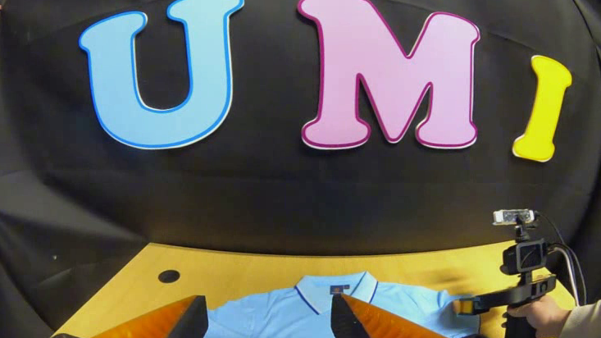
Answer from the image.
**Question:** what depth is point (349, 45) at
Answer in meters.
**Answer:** Estimated at 0.38 meters.

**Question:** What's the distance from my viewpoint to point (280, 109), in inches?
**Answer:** Maybe 17 inches.

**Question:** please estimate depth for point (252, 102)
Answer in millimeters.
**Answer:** Close to 415 millimeters.

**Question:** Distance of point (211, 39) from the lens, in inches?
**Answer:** Looks like 14 inches.

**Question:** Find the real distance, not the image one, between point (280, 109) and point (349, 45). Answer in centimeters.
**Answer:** approx 17 centimeters

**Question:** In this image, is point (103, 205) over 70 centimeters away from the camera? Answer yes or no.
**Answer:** No.

